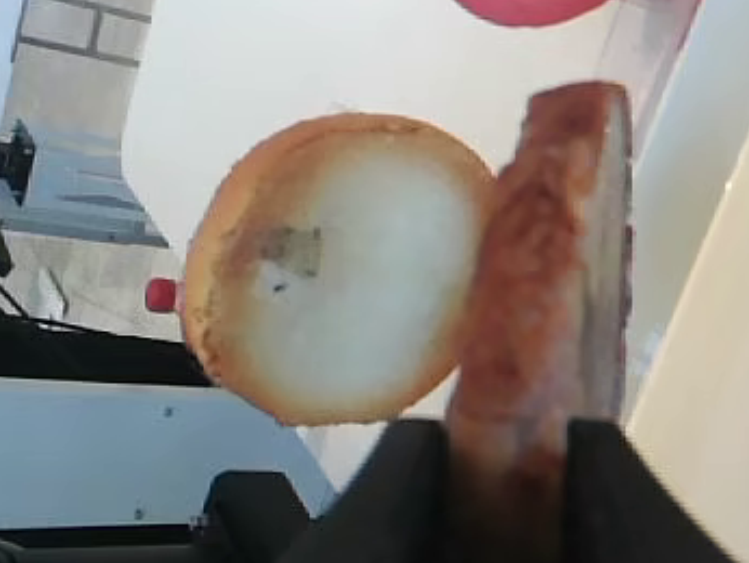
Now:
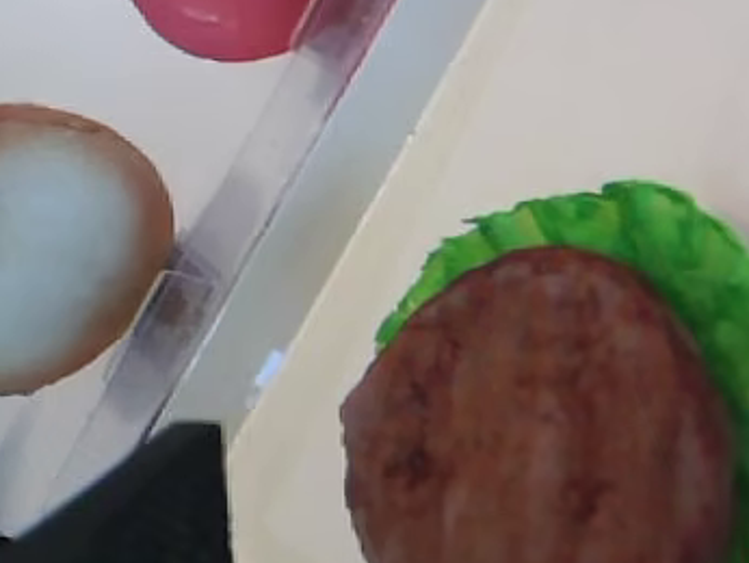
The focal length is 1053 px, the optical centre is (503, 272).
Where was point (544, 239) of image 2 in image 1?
out of view
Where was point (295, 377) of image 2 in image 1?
[669, 380]
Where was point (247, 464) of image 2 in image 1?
hidden
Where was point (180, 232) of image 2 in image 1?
hidden
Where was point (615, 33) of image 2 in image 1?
out of view
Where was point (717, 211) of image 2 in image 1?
out of view
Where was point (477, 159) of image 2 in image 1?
out of view
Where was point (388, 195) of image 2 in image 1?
out of view
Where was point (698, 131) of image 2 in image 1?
out of view
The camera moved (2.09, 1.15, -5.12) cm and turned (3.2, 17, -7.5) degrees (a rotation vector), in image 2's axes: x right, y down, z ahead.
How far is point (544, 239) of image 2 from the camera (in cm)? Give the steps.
Same point in image 1: out of view, so can't triangulate
Estimated depth ~ 25.4 cm
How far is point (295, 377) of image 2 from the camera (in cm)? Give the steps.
Same point in image 1: (669, 380)
Lens distortion: small
With the camera's turn undone = (669, 380) rotated by (-3.2, -17, 7.5) degrees = (335, 440)
Disparity in y = 440 - 377 = 63 px
Pixels from centre = 440 - 272 = 168 px
Depth = (focal length * move down - pixels from centre * move ahead) / disparity = (1053 * 1.15 - 168 * (-5.12)) / 63 = (1210.95 - (-860.16)) / 63 = 2071.11 / 63 = 32.9 cm
